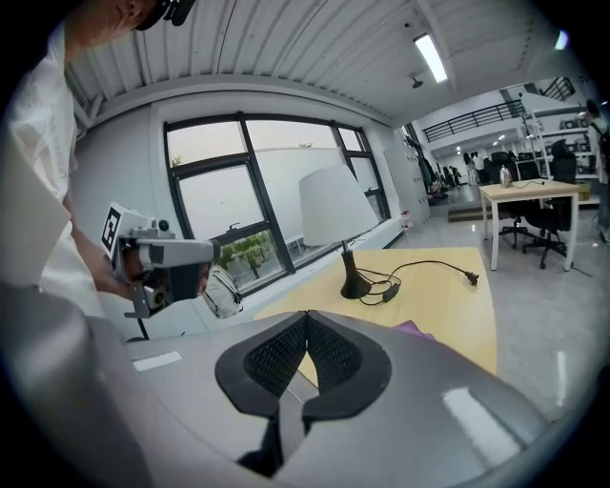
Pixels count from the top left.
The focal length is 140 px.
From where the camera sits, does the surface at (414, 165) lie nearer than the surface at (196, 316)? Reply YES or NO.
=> NO
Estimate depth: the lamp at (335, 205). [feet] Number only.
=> 1.0
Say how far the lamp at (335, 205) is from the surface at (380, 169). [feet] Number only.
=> 10.5
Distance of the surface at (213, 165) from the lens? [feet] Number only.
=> 4.2
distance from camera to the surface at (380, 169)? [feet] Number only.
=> 8.9
